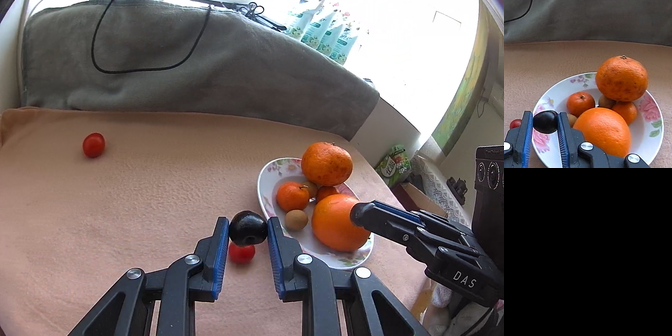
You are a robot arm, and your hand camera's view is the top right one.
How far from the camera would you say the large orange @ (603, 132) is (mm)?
145 mm
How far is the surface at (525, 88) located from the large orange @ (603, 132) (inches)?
7.7 in
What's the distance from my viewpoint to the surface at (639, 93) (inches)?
7.5 in
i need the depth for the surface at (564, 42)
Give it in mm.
371 mm
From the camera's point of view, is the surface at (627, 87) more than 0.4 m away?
no
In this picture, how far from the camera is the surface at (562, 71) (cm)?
31.5 cm
